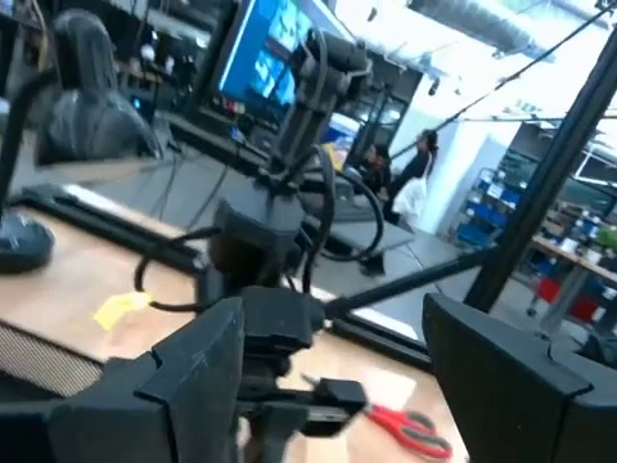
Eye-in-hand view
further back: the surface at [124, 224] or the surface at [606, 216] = surface at [606, 216]
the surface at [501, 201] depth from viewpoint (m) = 4.87
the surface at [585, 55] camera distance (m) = 3.75
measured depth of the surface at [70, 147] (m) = 0.39
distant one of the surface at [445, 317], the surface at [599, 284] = surface at [599, 284]
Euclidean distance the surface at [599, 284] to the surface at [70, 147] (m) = 4.56
